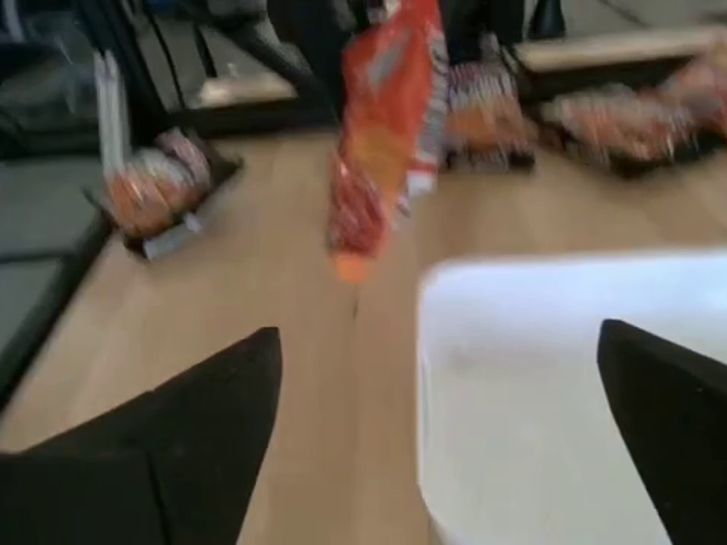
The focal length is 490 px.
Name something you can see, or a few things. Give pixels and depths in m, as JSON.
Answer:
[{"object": "packet", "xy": [382, 138], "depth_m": 0.216}]

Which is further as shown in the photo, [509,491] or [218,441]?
[509,491]

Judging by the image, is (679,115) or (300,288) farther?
(679,115)

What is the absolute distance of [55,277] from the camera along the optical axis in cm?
42.2

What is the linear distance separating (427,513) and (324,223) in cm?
26.1

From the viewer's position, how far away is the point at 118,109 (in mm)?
522

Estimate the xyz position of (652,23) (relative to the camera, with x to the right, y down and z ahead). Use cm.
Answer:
(173.1, -149.5, 284.5)

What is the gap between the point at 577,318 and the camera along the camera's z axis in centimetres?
27.4

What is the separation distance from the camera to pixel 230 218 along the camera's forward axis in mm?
461

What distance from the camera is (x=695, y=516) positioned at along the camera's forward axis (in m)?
0.08

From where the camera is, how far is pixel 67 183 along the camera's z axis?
21.85 inches

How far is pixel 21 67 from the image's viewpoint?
2.94m

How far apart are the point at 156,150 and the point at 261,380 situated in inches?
17.00

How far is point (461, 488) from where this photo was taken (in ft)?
0.81

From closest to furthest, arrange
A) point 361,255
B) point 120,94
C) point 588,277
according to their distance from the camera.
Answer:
1. point 361,255
2. point 588,277
3. point 120,94

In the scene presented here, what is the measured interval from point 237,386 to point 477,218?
1.172 ft

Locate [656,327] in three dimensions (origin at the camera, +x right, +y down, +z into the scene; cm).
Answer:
(16.8, 3.2, 27.4)

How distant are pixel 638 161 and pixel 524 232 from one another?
12.2 cm
